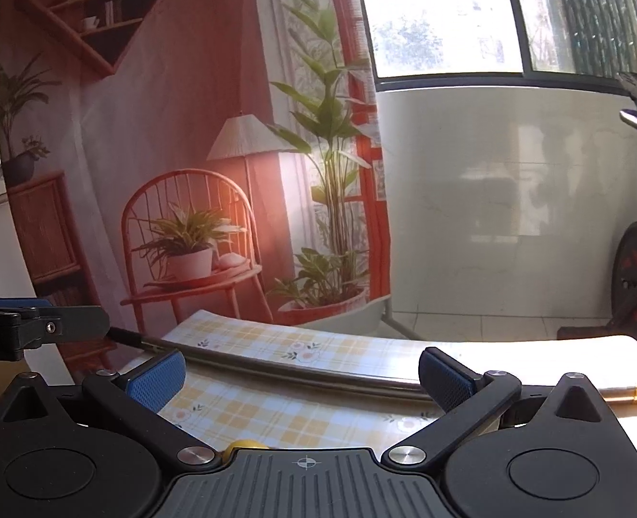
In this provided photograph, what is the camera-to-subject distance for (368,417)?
1.431 feet

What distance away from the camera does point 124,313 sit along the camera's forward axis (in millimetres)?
991

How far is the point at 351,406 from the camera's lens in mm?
460

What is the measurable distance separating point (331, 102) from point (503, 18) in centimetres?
88.9

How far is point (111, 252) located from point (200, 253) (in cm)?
27.5

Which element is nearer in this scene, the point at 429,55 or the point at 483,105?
the point at 483,105

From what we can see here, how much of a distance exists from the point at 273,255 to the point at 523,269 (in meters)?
1.038

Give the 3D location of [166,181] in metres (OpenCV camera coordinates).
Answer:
(-0.434, -0.224, 0.949)

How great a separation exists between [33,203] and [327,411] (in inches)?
37.87

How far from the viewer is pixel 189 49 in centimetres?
86.4

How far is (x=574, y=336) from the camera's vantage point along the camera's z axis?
117.0cm

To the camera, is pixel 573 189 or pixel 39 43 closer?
pixel 39 43

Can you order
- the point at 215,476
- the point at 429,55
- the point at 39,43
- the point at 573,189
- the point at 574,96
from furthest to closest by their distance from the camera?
the point at 429,55 → the point at 573,189 → the point at 574,96 → the point at 39,43 → the point at 215,476

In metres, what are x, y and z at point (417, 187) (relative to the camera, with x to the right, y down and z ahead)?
(0.400, -0.288, 1.393)

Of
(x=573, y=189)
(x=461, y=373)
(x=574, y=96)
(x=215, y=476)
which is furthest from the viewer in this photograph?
(x=573, y=189)

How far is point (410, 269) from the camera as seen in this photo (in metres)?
1.519

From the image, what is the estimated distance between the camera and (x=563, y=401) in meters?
0.069

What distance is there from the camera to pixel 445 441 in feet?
0.203

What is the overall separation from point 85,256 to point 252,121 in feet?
2.094

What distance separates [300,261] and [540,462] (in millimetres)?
1156

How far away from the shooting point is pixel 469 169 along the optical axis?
4.261 feet

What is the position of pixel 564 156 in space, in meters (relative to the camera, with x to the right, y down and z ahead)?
(0.973, -0.408, 1.133)

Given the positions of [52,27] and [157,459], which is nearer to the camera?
[157,459]
